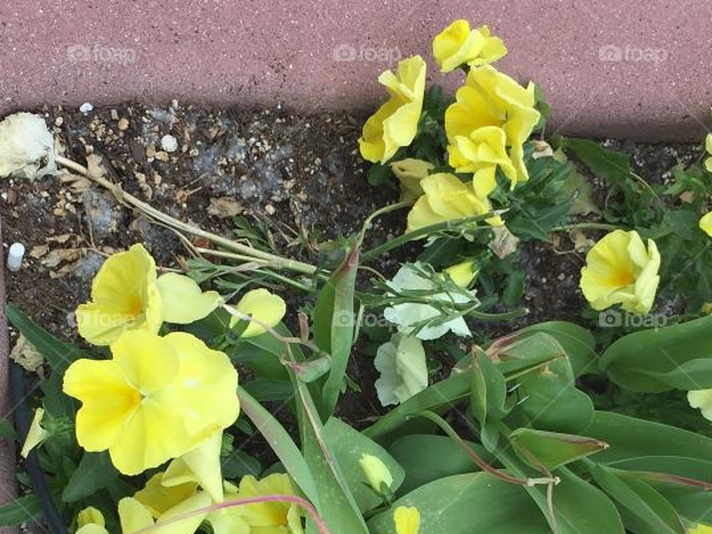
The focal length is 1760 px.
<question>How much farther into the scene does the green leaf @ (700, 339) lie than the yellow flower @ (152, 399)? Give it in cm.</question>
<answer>9.2 centimeters</answer>
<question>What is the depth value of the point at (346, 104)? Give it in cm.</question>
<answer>76.0 centimeters</answer>
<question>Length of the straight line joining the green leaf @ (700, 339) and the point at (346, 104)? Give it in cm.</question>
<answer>18.7 centimeters</answer>
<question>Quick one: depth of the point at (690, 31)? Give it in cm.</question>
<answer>78.7 centimeters</answer>
